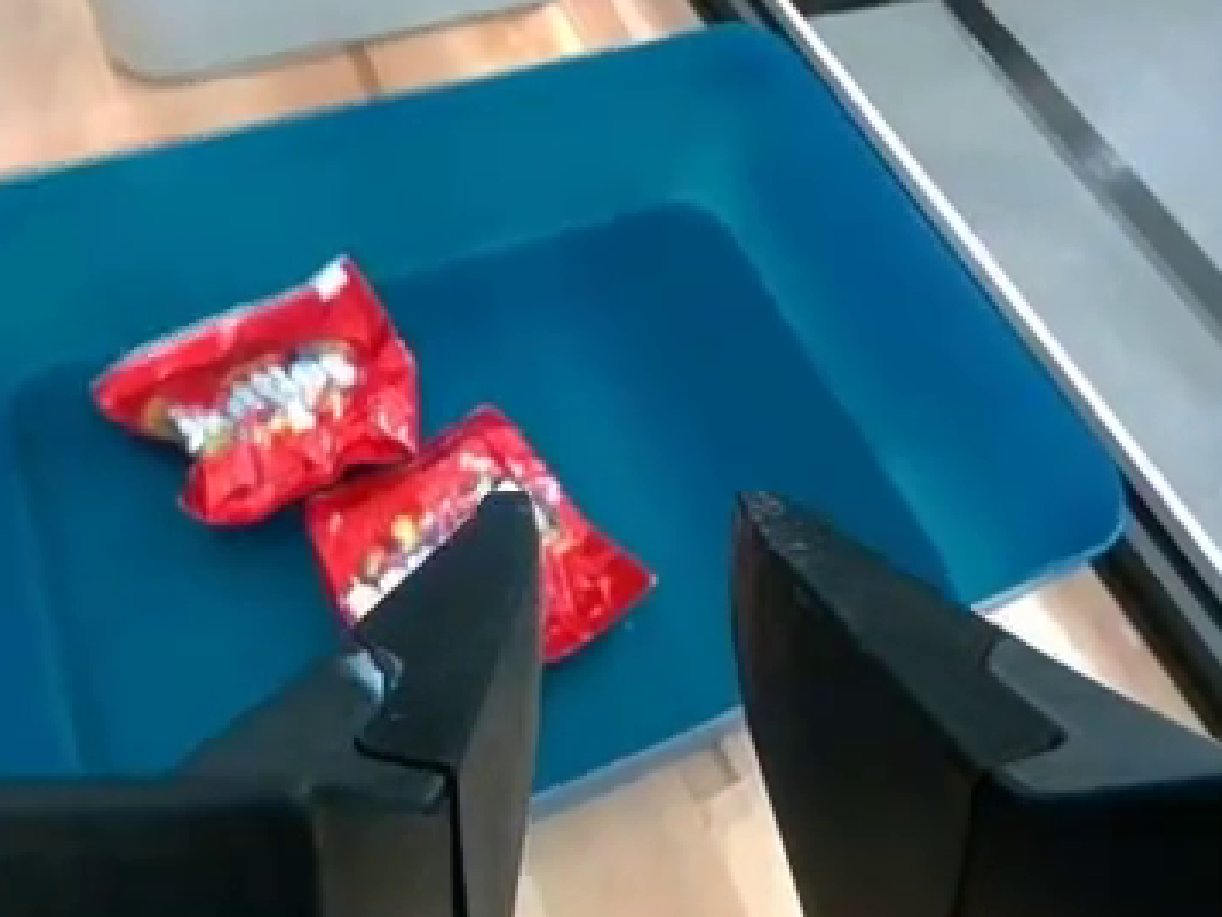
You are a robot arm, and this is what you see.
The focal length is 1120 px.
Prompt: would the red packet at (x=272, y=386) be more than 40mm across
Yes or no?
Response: yes

